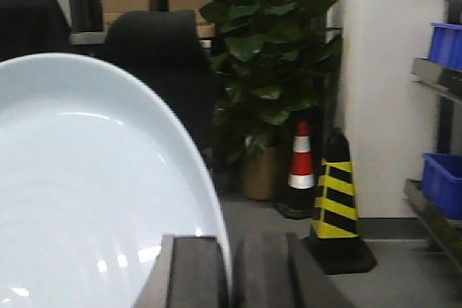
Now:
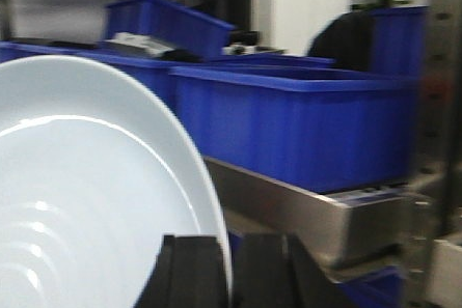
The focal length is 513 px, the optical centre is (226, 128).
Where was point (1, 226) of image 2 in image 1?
[3, 217]
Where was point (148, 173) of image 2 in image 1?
[148, 166]
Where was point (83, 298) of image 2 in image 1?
[83, 288]
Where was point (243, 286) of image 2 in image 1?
on the gripper
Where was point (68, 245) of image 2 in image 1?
[68, 236]
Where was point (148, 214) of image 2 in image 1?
[148, 206]
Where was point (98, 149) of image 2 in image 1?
[98, 143]
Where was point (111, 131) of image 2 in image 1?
[112, 124]
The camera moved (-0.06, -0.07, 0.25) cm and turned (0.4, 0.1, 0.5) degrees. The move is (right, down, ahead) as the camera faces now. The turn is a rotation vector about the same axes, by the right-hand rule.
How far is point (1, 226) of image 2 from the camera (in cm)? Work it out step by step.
In image 1: (3, 217)
Lens distortion: small
Corrected for the turn = (3, 217) rotated by (-0.4, -0.1, -0.5) degrees = (2, 223)
Parallax in y = 223 - 226 = -3 px, too small to triangulate
Depth ≈ 19.6 cm
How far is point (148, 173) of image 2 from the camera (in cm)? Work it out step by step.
In image 1: (148, 166)
Lens distortion: small
Corrected for the turn = (148, 166) rotated by (-0.4, -0.1, -0.5) degrees = (147, 170)
Parallax in y = 170 - 173 = -3 px, too small to triangulate
Depth ≈ 18.1 cm
